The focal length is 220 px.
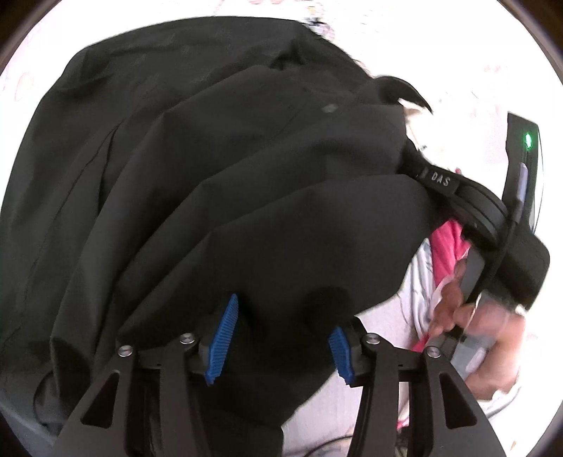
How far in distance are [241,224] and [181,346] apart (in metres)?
0.067

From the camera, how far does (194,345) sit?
6.9cm

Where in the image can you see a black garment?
(217,168)

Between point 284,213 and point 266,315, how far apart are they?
2.17 inches

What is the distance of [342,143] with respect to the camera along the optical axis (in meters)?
0.117

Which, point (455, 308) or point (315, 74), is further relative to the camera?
point (315, 74)

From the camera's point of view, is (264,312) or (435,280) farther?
(435,280)

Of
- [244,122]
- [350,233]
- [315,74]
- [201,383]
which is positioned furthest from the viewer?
[315,74]

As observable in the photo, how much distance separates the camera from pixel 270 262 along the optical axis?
110 mm

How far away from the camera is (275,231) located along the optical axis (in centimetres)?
10.7

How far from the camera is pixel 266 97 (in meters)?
0.148

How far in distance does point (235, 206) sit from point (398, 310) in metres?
0.265

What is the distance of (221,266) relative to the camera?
0.386ft

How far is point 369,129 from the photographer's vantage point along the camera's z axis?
11.9 centimetres

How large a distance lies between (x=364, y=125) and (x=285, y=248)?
0.310ft

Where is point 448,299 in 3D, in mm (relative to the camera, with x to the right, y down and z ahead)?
(118, 43, 111)

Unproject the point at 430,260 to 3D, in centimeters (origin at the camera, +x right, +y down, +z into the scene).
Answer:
(22.2, 3.5, 26.0)

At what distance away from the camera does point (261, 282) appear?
0.366 feet
